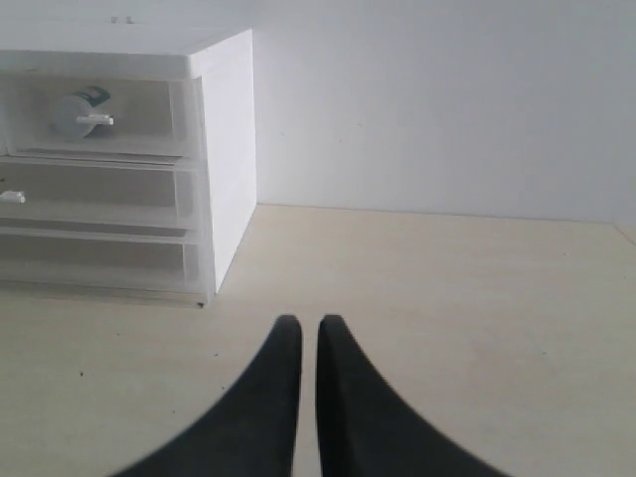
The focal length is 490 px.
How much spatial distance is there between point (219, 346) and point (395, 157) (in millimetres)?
368

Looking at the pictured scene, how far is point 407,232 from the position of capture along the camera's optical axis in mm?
661

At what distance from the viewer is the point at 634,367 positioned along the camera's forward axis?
419 millimetres

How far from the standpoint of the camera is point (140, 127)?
1.405ft

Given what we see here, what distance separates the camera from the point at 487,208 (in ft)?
2.302

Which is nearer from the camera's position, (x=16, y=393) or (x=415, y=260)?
(x=16, y=393)

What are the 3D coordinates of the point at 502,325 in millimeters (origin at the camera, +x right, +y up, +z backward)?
(177, -103, -470)

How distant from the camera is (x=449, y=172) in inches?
26.80

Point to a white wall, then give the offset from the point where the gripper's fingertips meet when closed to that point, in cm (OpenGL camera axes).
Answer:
(447, 99), offset (17.0, 18.4, -51.6)

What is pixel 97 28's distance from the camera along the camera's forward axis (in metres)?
0.554

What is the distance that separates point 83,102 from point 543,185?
575mm

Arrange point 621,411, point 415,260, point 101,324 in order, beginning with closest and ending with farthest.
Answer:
point 621,411 < point 101,324 < point 415,260

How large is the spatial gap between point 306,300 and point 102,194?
8.75 inches

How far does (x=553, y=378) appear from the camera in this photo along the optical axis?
1.327 feet

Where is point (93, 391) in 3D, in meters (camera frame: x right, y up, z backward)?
(-0.172, -0.134, -0.382)

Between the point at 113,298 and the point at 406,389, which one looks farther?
the point at 113,298

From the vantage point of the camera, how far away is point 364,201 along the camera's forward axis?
0.710 meters

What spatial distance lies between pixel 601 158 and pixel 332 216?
36.7 cm

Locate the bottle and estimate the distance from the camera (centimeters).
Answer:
[79, 111], 42.4 centimeters
